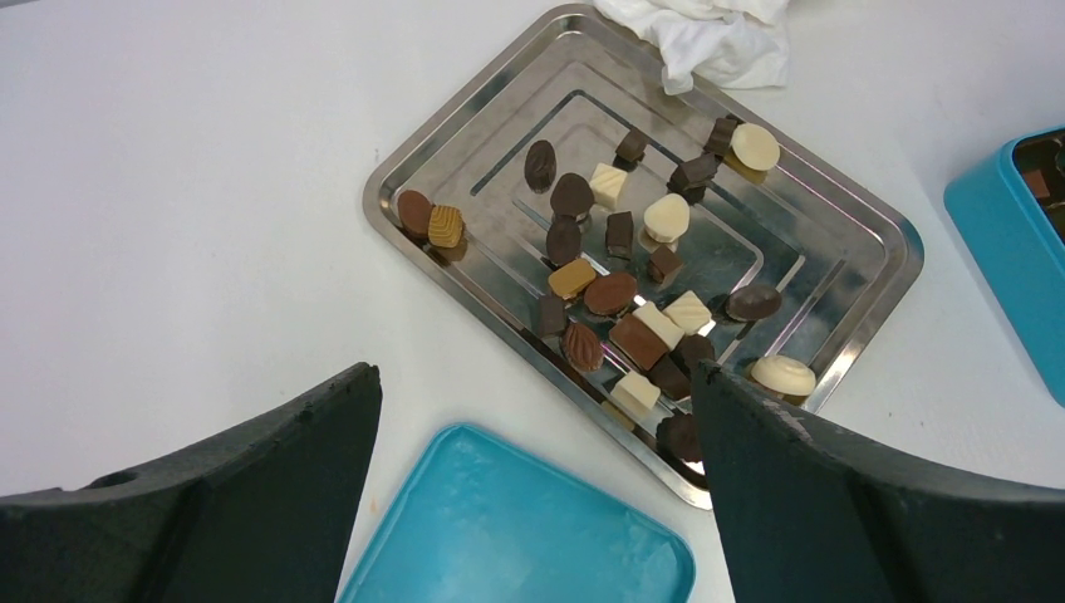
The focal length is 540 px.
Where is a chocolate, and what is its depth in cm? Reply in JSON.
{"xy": [541, 163], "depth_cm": 40.7}
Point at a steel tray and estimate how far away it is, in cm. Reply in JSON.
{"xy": [796, 233], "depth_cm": 39.6}
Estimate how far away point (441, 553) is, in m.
0.342
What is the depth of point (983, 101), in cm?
42.2
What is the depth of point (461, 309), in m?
0.390
